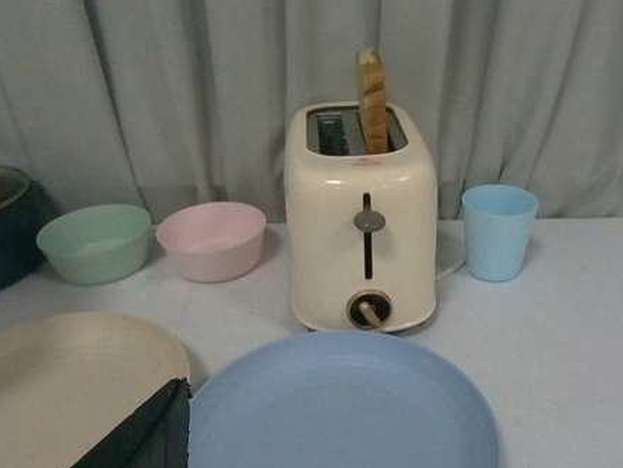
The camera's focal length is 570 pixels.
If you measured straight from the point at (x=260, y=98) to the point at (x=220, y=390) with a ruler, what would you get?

0.322 meters

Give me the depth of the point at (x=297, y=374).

0.473 meters

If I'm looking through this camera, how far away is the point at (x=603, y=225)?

0.693 meters

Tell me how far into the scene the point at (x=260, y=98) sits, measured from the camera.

0.623 meters

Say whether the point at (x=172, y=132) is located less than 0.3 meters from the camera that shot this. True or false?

false

